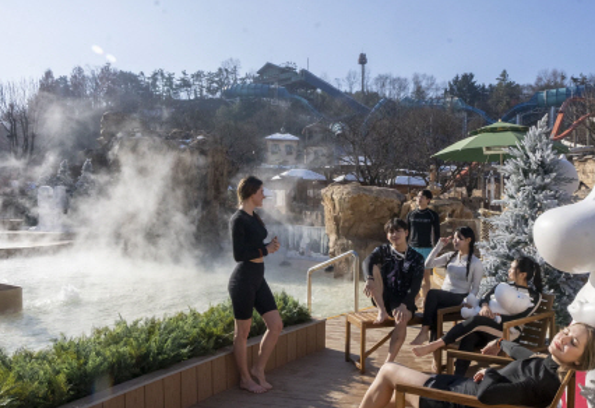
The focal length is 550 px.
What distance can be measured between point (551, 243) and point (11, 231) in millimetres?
20801

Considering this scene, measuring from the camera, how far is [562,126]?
32.8 m

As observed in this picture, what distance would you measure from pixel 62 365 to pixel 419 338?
2.48 metres

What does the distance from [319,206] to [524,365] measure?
78.1ft

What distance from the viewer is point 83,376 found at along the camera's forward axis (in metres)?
3.28

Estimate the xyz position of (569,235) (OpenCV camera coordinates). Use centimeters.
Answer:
(162, 19, 310)

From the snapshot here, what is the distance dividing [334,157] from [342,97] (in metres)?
20.2

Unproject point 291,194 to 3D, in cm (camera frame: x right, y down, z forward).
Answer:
(-25, -43, 2724)

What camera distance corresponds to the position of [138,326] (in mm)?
4175

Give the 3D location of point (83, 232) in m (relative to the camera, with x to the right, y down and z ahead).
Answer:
(-6.61, 0.92, 17.92)

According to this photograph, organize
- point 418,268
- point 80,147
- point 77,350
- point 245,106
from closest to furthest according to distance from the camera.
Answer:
point 77,350
point 418,268
point 80,147
point 245,106

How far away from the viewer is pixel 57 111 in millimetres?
39485

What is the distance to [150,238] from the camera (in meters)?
17.4

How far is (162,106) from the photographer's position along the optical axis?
57.0m

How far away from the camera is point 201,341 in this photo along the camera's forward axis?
13.3ft

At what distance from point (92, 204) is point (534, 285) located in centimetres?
1660

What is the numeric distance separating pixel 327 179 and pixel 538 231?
24465 mm

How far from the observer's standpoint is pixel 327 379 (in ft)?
14.2

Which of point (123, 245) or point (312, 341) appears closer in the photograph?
point (312, 341)

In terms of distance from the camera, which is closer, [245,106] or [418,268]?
[418,268]

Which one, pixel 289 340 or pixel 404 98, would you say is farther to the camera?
pixel 404 98

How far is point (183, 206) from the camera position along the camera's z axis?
1784cm

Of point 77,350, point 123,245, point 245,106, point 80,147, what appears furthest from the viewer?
point 245,106
